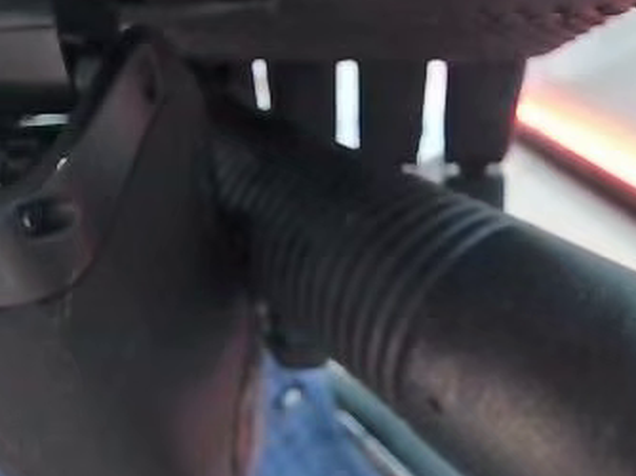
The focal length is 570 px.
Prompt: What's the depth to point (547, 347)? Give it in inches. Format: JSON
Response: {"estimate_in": 2.5}

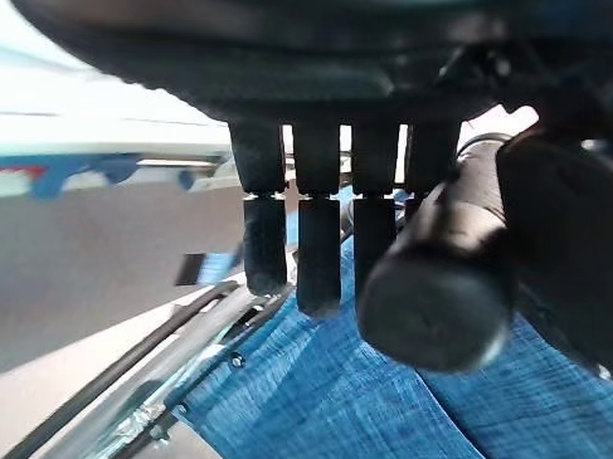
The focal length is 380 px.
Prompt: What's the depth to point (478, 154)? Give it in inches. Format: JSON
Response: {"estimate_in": 4.5}

